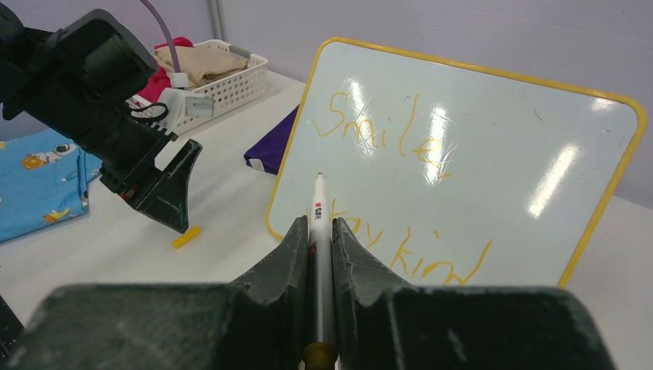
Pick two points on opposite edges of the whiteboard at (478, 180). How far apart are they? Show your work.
True size ~ 34.8 cm
Endpoints: (290, 140), (603, 208)
Size in pixels = sqrt((603 - 290)**2 + (208 - 140)**2) = 320 px
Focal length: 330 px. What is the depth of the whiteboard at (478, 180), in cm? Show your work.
Depth = focal length * true size / size in pixels = 330 * 34.8 / 320 = 35.9 cm
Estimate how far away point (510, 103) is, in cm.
33.3
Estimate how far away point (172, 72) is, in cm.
68.4
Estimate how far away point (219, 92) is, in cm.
70.0
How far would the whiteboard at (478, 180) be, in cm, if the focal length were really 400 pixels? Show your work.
Depth = focal length * true size / size in pixels = 400 * 34.8 / 320 = 43.5 cm
